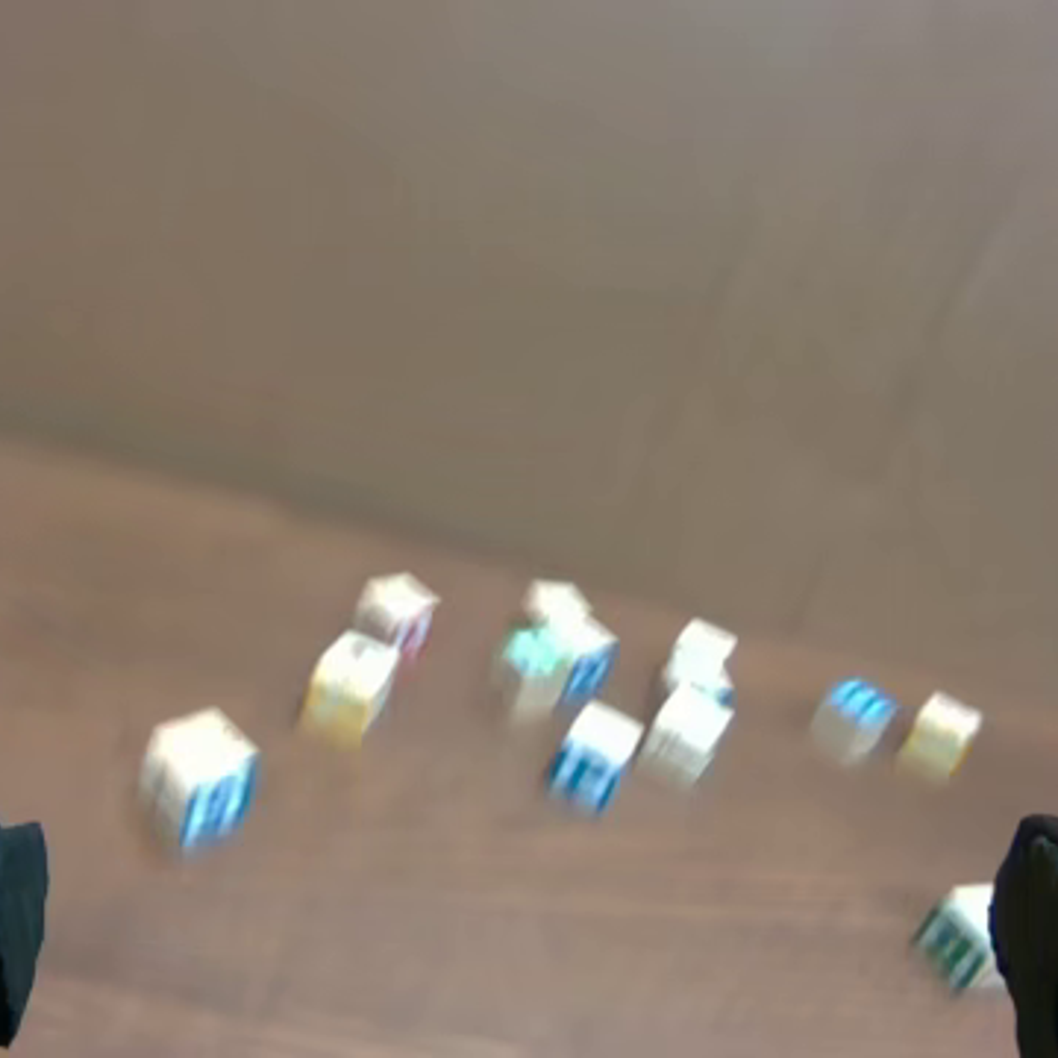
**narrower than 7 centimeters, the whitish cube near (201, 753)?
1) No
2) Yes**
2) Yes

